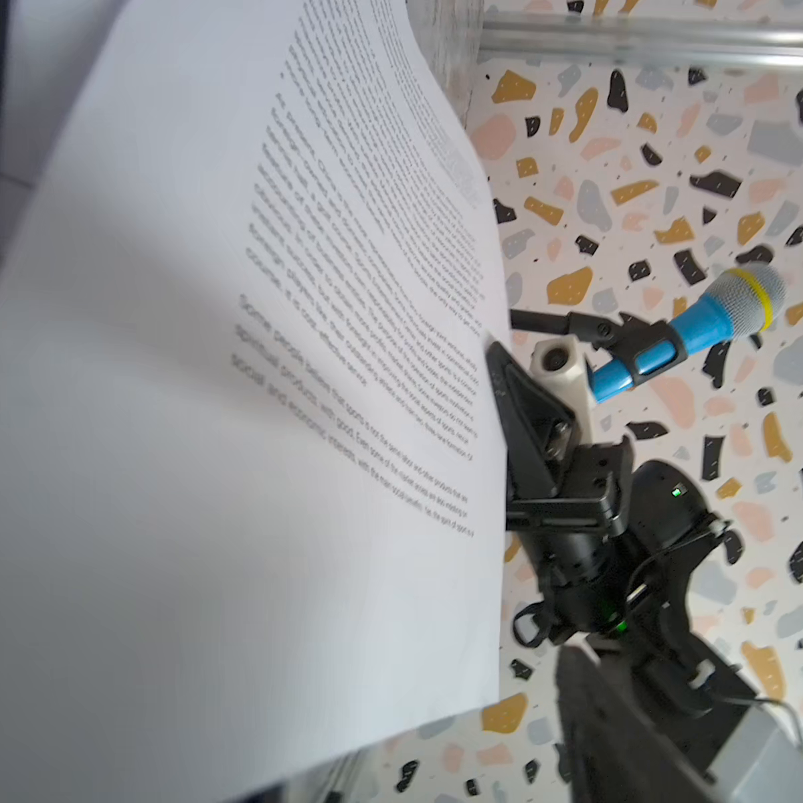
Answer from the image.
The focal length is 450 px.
Robot: what's my move to the blue toy microphone located at [737, 308] in my own frame, on all axes, in mm? Reply in plain English. -> To get to the blue toy microphone located at [737, 308]: 237 mm to the right, 9 mm up and 272 mm forward.
